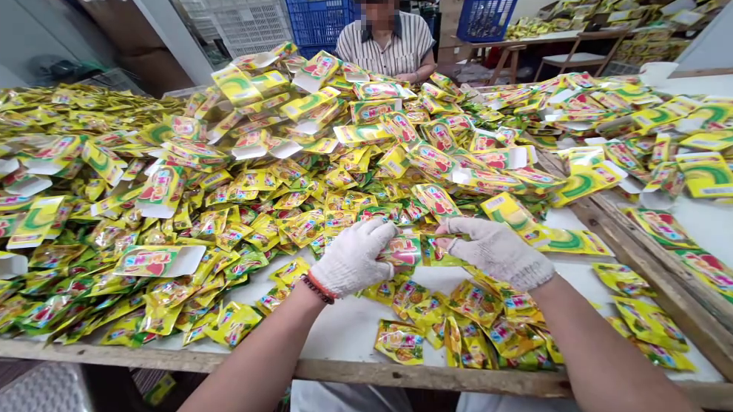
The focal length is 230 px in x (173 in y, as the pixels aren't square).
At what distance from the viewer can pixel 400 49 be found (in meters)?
0.922

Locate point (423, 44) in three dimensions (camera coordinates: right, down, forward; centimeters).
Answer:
(25.5, -95.1, 91.9)

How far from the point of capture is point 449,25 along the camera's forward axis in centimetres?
291.3

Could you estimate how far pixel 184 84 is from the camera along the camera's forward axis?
2576mm

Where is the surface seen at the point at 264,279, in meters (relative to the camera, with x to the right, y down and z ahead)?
(-0.172, 0.160, 0.411)

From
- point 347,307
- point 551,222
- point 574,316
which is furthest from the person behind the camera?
point 551,222

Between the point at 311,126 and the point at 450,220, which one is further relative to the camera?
the point at 311,126

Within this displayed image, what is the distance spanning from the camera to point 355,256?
0.300 meters

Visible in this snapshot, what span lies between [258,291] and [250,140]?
0.352 m

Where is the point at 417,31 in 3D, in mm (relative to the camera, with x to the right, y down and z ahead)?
(219, -997, 885)

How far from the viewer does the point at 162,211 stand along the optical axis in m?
0.404

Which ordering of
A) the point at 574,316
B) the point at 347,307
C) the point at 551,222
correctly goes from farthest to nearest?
the point at 551,222, the point at 347,307, the point at 574,316

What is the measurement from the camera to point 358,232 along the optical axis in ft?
1.071

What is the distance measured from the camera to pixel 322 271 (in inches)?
11.91

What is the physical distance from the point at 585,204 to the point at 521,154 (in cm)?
16.1

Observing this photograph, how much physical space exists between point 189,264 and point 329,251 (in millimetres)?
230

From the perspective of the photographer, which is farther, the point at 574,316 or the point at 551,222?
the point at 551,222

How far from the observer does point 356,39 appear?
0.911 meters

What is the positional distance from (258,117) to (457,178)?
0.428 meters

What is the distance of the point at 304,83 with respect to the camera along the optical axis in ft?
1.455

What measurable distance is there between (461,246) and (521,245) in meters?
0.061

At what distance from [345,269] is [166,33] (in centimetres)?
254.6
